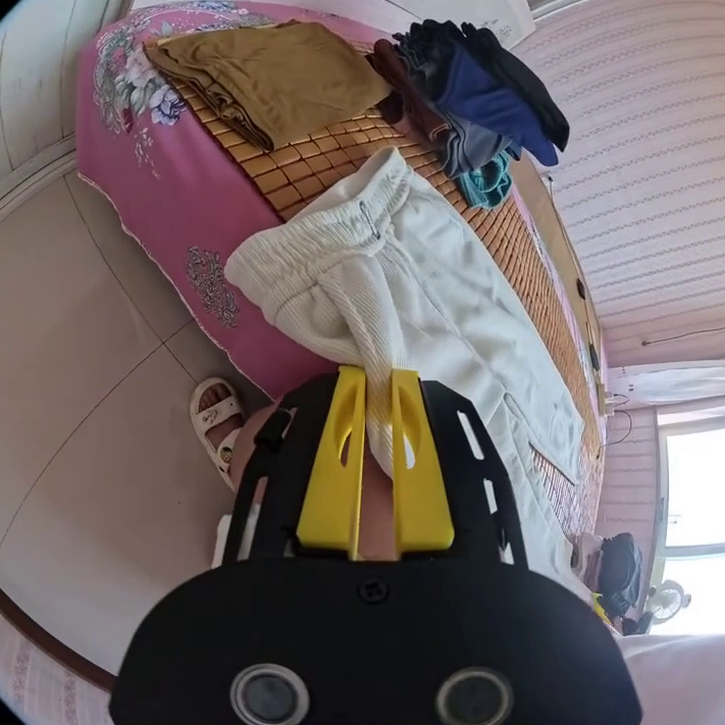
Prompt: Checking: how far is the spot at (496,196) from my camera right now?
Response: 0.613 m

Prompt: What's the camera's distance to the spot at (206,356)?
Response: 0.729 m

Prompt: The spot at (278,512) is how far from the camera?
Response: 0.065 m

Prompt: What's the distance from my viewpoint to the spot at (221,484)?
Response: 0.694 m

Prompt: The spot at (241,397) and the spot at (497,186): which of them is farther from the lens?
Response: The spot at (241,397)

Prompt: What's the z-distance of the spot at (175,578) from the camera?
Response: 0.544 m

